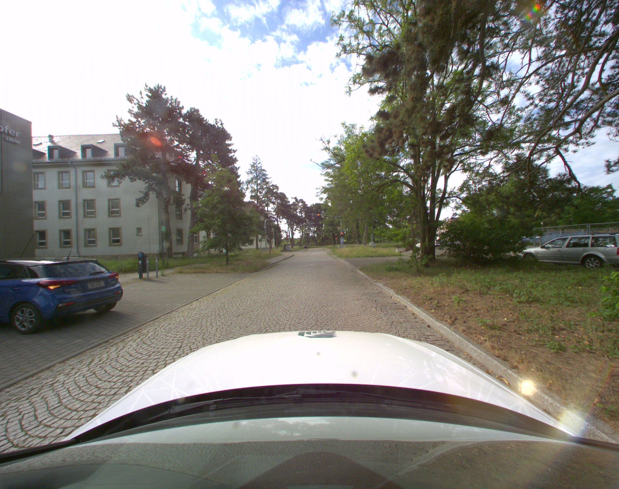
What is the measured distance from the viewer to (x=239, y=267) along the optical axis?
15.0 m

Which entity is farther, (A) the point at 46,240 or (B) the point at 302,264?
(A) the point at 46,240

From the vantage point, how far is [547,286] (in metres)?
4.70

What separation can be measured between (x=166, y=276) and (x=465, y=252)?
15554 millimetres

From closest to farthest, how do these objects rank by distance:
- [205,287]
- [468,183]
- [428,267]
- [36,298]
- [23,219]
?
[36,298]
[205,287]
[428,267]
[468,183]
[23,219]

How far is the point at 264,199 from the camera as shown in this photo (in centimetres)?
5651

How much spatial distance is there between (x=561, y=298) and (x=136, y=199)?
104 feet

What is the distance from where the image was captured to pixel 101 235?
1082 inches

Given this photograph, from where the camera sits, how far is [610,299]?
309 cm

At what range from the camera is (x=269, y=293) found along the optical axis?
7436mm

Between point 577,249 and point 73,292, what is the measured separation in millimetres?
16652

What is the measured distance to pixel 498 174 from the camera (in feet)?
28.2

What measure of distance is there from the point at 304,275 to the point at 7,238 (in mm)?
18476

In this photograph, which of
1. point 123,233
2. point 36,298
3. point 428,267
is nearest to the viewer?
point 36,298

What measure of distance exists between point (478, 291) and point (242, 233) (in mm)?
14715

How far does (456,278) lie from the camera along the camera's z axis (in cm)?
634

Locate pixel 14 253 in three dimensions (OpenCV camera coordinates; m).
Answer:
(-18.59, 0.67, 14.40)

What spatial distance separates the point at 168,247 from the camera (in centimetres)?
2475

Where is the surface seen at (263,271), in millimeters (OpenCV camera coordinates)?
(-3211, 1776, 14762)

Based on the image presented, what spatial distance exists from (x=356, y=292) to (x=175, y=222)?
102 feet

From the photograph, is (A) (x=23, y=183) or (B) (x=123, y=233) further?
(B) (x=123, y=233)

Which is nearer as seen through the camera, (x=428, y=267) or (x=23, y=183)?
(x=428, y=267)

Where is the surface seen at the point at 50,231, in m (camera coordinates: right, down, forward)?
(-31.46, -1.33, 27.62)
